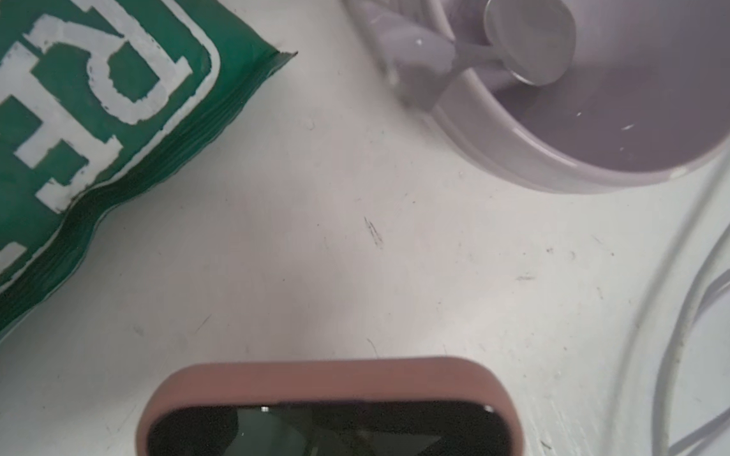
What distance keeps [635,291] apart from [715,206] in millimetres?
60

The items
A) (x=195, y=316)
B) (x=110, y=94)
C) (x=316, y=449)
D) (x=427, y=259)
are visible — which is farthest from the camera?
(x=427, y=259)

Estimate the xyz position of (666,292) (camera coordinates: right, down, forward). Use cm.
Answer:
(12.8, 2.6, 21.4)

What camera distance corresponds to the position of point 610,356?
201mm

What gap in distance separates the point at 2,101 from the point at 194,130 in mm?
48

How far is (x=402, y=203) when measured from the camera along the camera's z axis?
0.168 m

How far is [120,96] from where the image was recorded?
0.328 ft

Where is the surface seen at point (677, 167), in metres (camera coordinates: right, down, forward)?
(0.085, -0.016, 0.137)

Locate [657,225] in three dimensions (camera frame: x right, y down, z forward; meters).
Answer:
(0.125, -0.002, 0.214)

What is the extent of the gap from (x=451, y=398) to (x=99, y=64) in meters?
0.105

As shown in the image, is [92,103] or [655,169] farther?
[655,169]

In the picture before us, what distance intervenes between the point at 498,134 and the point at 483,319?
0.275ft

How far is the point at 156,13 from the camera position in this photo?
0.106m

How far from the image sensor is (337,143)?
0.522 feet

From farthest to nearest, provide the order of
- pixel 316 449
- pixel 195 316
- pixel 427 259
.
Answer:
pixel 427 259 → pixel 195 316 → pixel 316 449

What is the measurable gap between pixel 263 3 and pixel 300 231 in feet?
0.260

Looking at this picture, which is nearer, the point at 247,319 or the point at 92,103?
the point at 92,103

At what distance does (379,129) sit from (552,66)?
70mm

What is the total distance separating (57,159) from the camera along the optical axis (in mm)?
93

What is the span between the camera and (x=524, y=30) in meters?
0.176

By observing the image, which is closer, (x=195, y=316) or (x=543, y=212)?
(x=195, y=316)

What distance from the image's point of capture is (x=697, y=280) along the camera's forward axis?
22.0 centimetres

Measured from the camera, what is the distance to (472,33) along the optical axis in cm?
17.3
